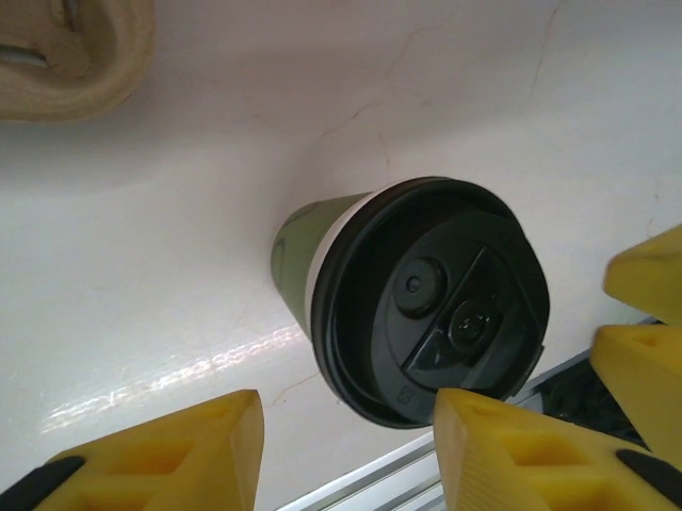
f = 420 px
Counting pixel columns from the left edge, does the brown cardboard carrier come before the middle column?
yes

Which way should a virtual pan shift the view, right or left, so that the brown cardboard carrier drifts toward the edge?
right

